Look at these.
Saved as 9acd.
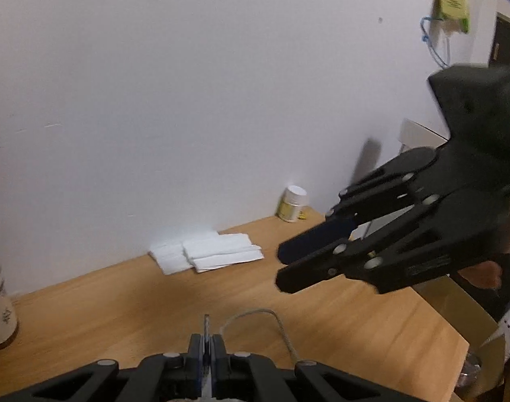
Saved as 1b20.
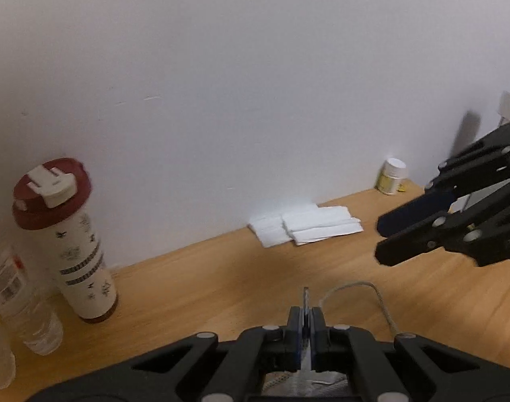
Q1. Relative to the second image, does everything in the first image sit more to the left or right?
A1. left

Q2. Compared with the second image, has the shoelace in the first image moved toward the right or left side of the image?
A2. left

